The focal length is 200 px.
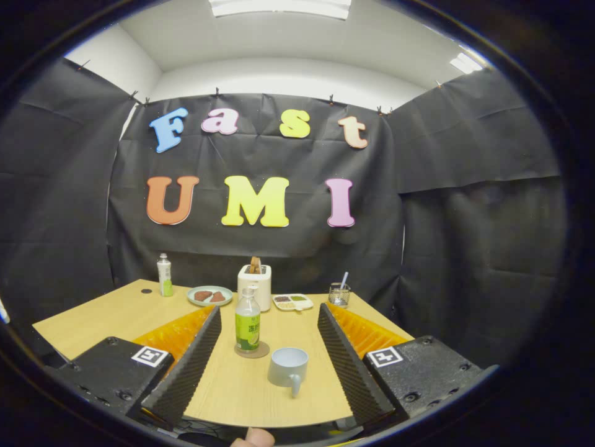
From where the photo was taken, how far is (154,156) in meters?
0.904

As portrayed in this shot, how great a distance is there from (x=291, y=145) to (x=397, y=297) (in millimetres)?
1238

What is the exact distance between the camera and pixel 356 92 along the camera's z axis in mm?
1197

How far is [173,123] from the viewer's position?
94.0cm

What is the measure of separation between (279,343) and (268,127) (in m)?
1.217

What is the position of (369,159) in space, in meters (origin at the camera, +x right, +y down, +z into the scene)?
(0.453, -0.448, 1.118)

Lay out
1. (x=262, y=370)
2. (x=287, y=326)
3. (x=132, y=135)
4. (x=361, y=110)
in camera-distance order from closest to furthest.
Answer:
(x=262, y=370) < (x=287, y=326) < (x=132, y=135) < (x=361, y=110)

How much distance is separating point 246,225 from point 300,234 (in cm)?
27.6

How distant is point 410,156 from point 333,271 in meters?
0.921

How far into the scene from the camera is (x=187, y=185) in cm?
94.2

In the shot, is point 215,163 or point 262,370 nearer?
point 262,370

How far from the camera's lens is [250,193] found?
1.013 m

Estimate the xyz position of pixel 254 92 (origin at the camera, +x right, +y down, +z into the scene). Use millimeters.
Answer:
(-251, -1040, 1067)

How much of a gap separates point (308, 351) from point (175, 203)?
0.984 m

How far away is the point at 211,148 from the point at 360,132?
95.3 centimetres

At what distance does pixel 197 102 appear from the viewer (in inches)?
38.59

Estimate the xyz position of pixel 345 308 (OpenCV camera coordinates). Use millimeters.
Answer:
(208, 390, 732)

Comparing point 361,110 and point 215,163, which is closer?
point 215,163

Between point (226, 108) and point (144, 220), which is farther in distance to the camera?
point (226, 108)

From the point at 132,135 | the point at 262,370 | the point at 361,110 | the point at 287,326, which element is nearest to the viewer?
the point at 262,370

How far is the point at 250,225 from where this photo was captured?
98.7 cm

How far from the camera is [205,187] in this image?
966 mm

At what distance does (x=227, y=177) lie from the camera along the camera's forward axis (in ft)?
3.281
